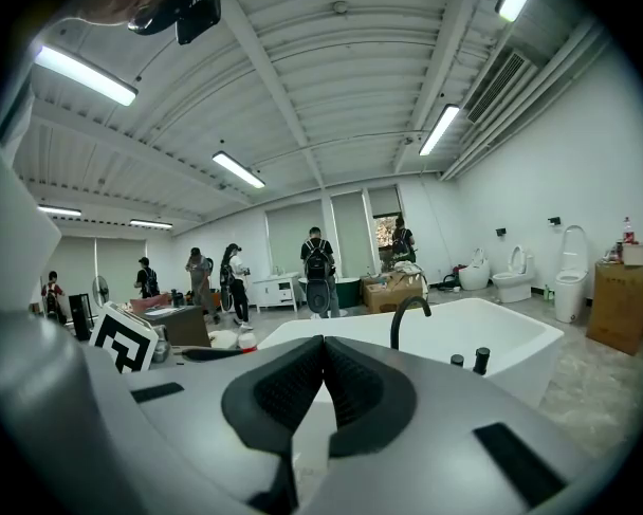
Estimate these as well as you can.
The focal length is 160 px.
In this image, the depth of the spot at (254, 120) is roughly 91.6 inches.
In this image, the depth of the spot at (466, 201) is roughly 167.4 inches.
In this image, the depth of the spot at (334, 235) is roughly 216.2 inches.
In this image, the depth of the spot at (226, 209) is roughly 223.8 inches.
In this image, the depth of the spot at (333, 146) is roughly 141.2 inches.
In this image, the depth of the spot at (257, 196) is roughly 213.8 inches.
